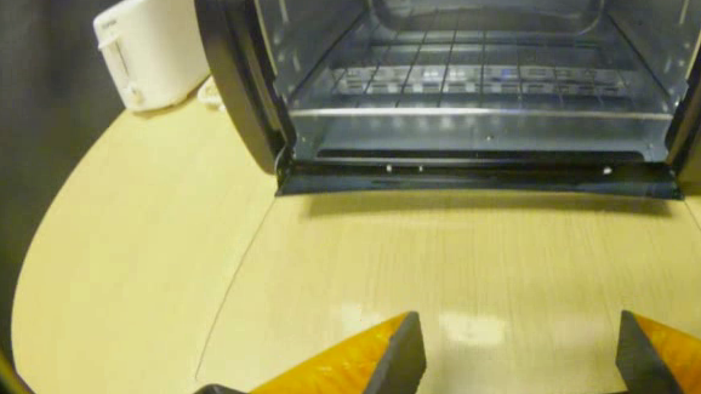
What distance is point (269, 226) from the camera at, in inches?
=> 11 inches
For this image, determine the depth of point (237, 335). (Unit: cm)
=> 23 centimetres
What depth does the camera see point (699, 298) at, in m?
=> 0.16 metres
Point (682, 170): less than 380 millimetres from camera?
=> yes
